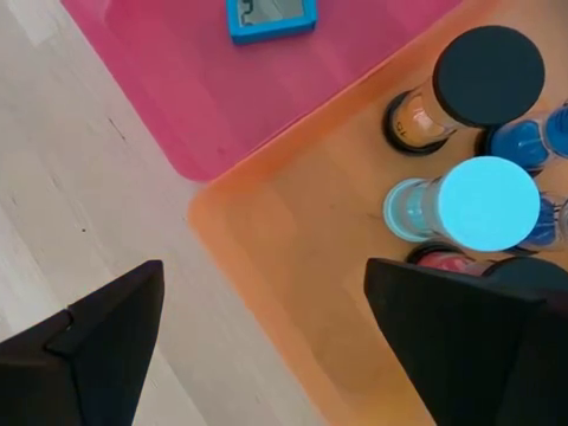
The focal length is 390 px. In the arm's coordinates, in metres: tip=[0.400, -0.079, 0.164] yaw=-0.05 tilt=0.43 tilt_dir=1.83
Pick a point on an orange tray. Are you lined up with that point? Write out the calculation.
Orange tray: pixel (286, 218)
Spot straight below the gripper: (281, 248)
Gap right in the picture ≈ 0.004 m
Gap up in the picture ≈ 0.022 m
Picture right, in the arm's axes = (cos(yaw), sin(yaw)) = (cos(-0.05), sin(-0.05)) = (0.999, -0.050)
Picture up, in the arm's axes = (-sin(yaw), cos(yaw)) = (0.050, 0.999)
Move = gap right * picture right + gap up * picture up = 0.004 * (0.999, -0.050) + 0.022 * (0.050, 0.999) = (0.005, 0.022) m
New position = tip + move = (0.400, -0.079) + (0.005, 0.022) = (0.405, -0.057) m
Distance to move = sqrt(0.005^2 + 0.022^2) = 0.023 m
Lined up (within 0.02 m)? 0.023 >= 0.02, so no
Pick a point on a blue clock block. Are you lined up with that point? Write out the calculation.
Blue clock block: pixel (263, 19)
Spot straight below the gripper: (281, 248)
Gap right in the picture ≈ -0.012 m
Gap up in the picture ≈ 0.164 m
Picture right, in the arm's axes = (cos(yaw), sin(yaw)) = (cos(-0.05), sin(-0.05)) = (0.999, -0.050)
Picture up, in the arm's axes = (-sin(yaw), cos(yaw)) = (0.050, 0.999)
Move = gap right * picture right + gap up * picture up = -0.012 * (0.999, -0.050) + 0.164 * (0.050, 0.999) = (-0.004, 0.164) m
New position = tip + move = (0.400, -0.079) + (-0.004, 0.164) = (0.396, 0.085) m
Distance to move = sqrt((-0.004)^2 + 0.164^2) = 0.164 m
Lined up (within 0.02 m)? 0.164 >= 0.02, so no
